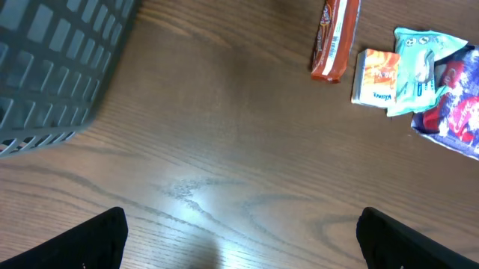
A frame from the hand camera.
1. Is the purple pack leftwards compared to the claw?
Options: No | Yes
No
2. What's the depth to the purple pack?
Options: 89 millimeters | 591 millimeters | 167 millimeters | 314 millimeters
314 millimeters
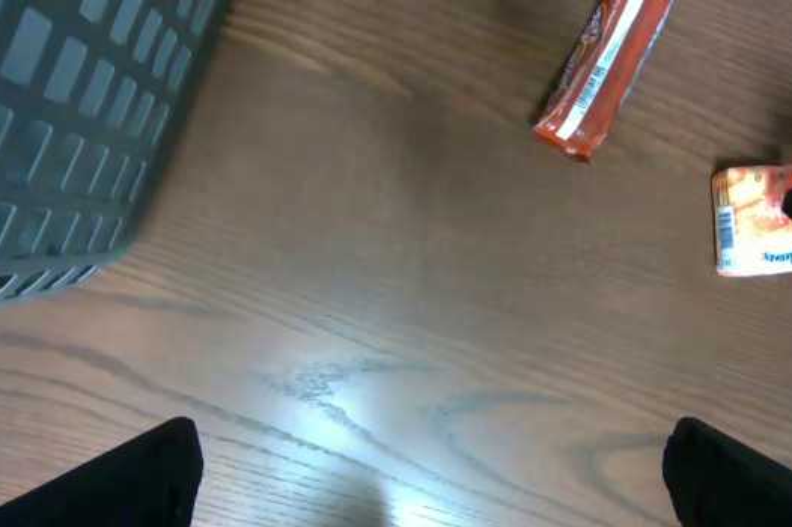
3. Is the packet @ (624, 29) leftwards compared to the claw?
Options: No | Yes
No
4. What's the depth to the packet @ (624, 29)?
Options: 175 millimeters | 323 millimeters
323 millimeters
